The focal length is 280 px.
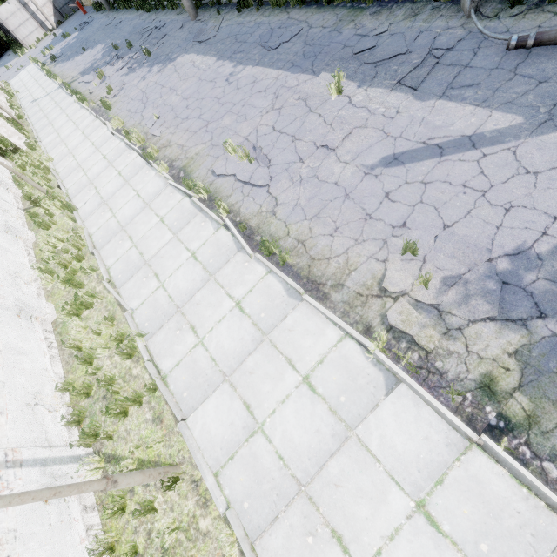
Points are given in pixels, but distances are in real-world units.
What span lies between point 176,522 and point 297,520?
1.89 m

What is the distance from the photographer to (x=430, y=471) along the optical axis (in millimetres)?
3359

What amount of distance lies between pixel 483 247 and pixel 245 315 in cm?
409

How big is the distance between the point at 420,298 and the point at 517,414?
5.79 ft

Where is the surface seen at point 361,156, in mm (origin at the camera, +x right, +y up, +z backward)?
(1836, 2701, -6152)

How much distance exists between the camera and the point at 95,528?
4422mm

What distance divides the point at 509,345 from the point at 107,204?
35.9 feet

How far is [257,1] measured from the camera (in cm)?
1298

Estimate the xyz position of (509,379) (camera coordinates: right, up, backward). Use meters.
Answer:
(2.91, -1.27, -3.51)

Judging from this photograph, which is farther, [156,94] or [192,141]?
[156,94]

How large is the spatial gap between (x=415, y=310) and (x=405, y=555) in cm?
295

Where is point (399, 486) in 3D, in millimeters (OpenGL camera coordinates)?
(1491, -2560, -3420)

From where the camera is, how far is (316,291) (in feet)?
16.5

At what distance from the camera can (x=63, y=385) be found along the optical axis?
597 centimetres

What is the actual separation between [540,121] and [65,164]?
52.9 ft

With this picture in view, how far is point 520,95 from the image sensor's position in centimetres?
537

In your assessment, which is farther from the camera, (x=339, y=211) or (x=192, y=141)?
(x=192, y=141)

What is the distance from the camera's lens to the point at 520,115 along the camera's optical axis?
5168 millimetres

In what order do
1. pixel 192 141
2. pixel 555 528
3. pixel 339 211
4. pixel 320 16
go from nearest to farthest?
pixel 555 528, pixel 339 211, pixel 192 141, pixel 320 16

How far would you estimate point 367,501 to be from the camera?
136 inches

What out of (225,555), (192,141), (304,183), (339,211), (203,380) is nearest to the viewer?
(225,555)

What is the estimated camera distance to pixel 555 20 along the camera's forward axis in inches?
233

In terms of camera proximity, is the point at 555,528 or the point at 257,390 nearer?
the point at 555,528
